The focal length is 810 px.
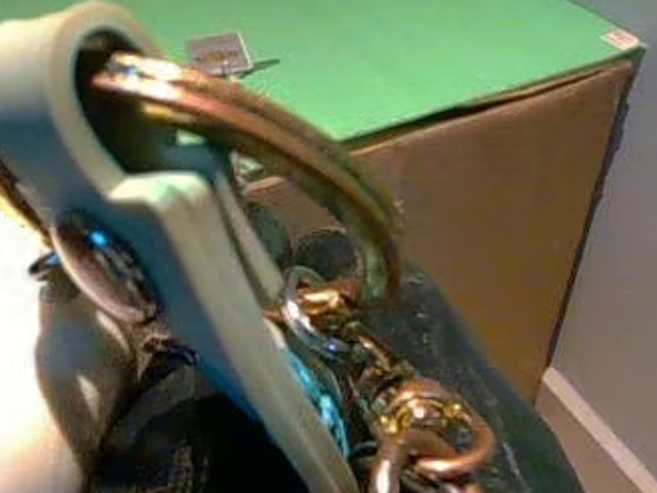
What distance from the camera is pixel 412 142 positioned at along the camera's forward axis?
1.960ft

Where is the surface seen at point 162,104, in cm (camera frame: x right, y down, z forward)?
(-1.3, -1.1, 6.0)

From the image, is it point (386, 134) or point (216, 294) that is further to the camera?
point (386, 134)

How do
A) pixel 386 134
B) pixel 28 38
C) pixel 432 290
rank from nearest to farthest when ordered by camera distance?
pixel 28 38
pixel 432 290
pixel 386 134

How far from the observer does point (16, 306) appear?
77mm

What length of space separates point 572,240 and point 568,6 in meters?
0.212

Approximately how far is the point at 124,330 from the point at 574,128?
2.096ft

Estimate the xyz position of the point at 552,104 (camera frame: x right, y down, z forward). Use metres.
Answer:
(0.169, -0.111, 0.641)

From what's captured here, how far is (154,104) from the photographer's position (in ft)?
0.195

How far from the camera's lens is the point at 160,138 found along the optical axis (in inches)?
2.44

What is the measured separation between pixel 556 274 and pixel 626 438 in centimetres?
18.0

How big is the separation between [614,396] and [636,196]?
9.13 inches

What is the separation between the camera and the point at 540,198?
70.8 centimetres

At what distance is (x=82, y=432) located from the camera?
2.86 inches

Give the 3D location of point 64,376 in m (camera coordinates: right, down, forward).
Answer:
(-0.025, 0.012, 0.073)

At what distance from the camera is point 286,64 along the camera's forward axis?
26.80 inches

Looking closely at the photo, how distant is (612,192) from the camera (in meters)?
0.728

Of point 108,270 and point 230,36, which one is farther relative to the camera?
point 230,36

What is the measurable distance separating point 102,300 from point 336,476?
0.025 meters

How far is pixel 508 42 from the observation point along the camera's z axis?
674 mm

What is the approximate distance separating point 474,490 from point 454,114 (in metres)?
0.568

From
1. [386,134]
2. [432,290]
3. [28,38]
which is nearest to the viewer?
[28,38]
